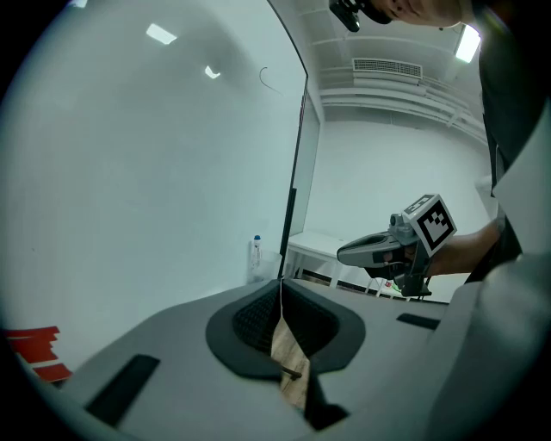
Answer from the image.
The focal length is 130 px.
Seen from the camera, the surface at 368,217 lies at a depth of 159.1 cm.
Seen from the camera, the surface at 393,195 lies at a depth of 145.6 cm.
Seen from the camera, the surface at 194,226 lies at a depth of 18.0 cm.
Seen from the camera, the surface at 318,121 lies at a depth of 156.4 cm.
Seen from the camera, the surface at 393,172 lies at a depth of 143.0 cm.
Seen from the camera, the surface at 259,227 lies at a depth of 34.5 cm.
